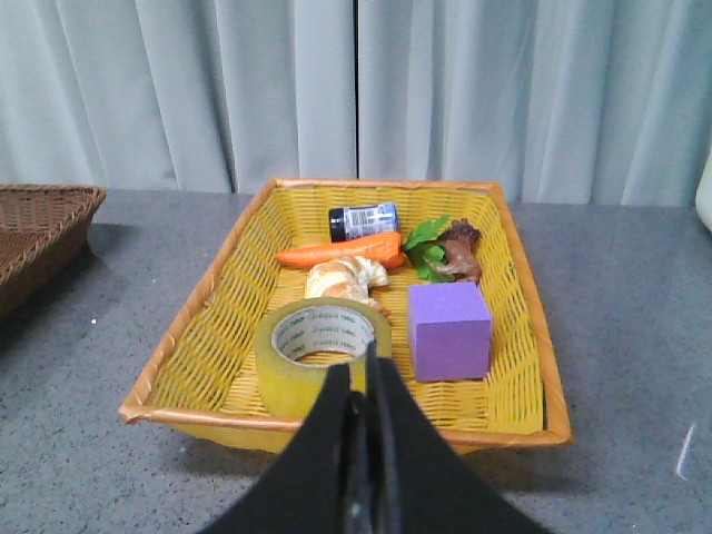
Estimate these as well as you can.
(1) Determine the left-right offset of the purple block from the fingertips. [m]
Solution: 0.071 meters to the right.
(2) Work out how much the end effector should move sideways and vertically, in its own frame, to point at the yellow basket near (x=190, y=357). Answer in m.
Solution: 0.133 meters to the left and 0.158 meters down.
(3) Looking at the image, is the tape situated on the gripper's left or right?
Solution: Left.
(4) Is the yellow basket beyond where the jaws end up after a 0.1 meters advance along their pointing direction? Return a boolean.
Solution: True
